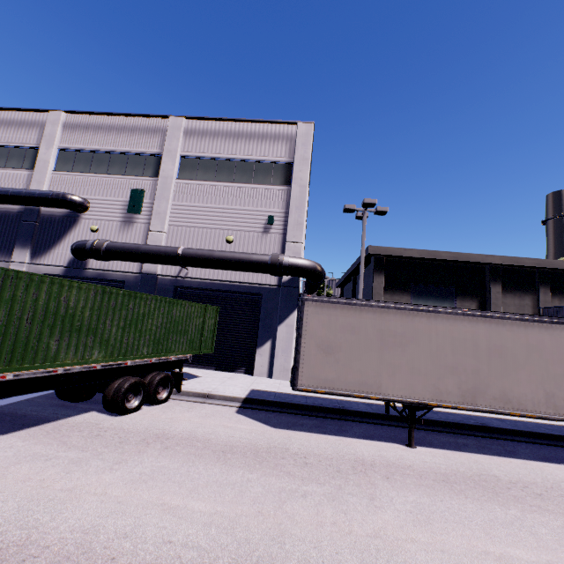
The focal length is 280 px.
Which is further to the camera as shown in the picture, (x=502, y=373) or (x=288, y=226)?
(x=288, y=226)

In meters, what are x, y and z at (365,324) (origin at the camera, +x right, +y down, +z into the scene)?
(2.48, 1.27, 8.40)

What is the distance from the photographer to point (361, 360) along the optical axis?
27.0 feet

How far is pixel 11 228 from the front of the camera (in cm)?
1717

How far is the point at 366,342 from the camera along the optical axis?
831cm

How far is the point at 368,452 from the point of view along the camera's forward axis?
7367 millimetres

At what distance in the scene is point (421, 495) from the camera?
5.57 metres

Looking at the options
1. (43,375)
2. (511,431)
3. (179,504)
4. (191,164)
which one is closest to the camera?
(179,504)

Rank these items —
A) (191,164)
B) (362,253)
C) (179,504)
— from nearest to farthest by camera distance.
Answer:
1. (179,504)
2. (362,253)
3. (191,164)

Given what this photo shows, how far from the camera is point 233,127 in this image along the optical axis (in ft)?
57.1

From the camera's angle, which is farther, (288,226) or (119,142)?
(119,142)

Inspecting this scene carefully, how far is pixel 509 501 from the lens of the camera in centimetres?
567

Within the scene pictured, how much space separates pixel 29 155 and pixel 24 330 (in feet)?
60.4

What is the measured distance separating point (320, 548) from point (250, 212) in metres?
14.9

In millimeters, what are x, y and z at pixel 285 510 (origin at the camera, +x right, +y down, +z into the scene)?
(66, 3817, 4707)

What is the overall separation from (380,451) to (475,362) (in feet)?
12.1

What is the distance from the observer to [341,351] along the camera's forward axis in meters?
8.31

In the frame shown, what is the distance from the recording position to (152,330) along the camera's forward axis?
9641 mm

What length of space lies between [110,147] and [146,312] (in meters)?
14.1

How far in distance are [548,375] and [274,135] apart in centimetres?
1681

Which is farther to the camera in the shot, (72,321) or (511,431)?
(511,431)

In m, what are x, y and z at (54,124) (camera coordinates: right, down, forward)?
(-14.49, -10.01, 17.94)

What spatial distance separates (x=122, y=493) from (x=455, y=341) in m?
8.62
